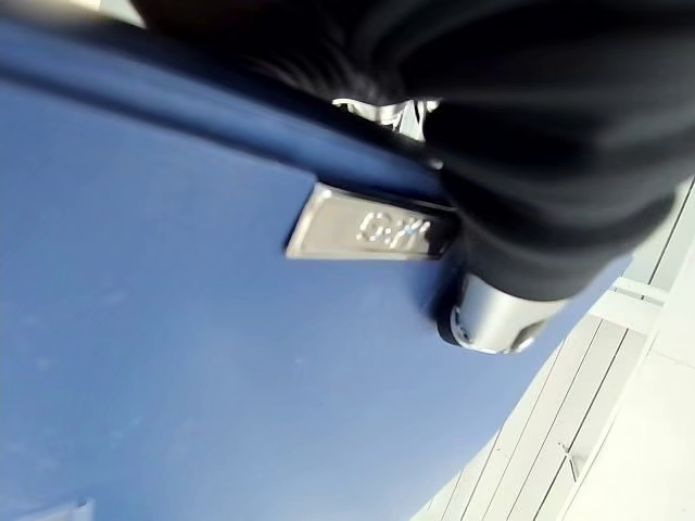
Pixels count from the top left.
how far is it the blue cover at (164, 359) to the metal plate at (369, 228)
Options: 4.9 centimeters | 2.3 centimeters
-> 4.9 centimeters
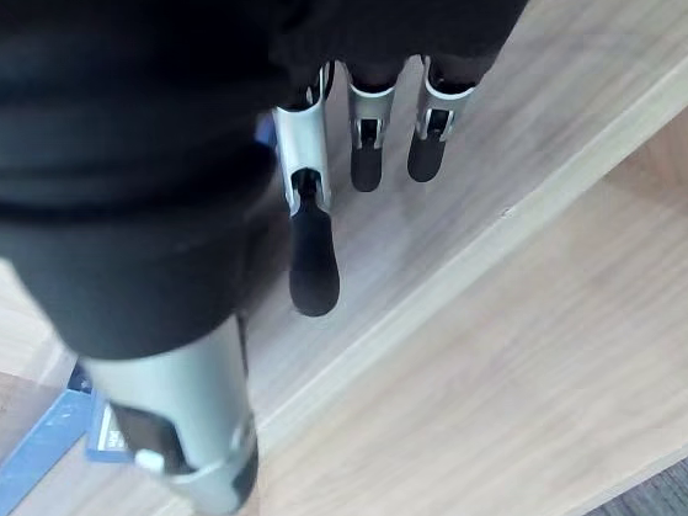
how far is it the spot at pixel (595, 148) to the spot at pixel (105, 267)
Options: 8.3 centimeters | 12.4 centimeters | 18.7 centimeters | 28.0 centimeters
-> 12.4 centimeters
